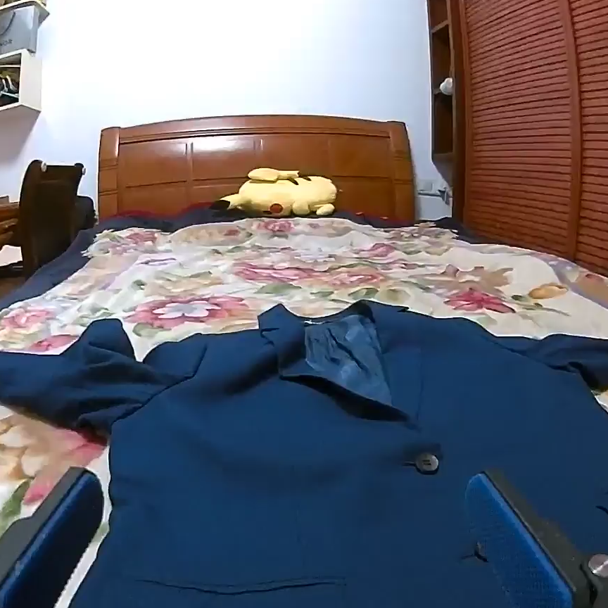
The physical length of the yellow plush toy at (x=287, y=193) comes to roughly 40 cm.
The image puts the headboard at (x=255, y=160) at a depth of 179 cm.
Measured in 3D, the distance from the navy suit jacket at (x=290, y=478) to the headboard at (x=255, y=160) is 177 cm.
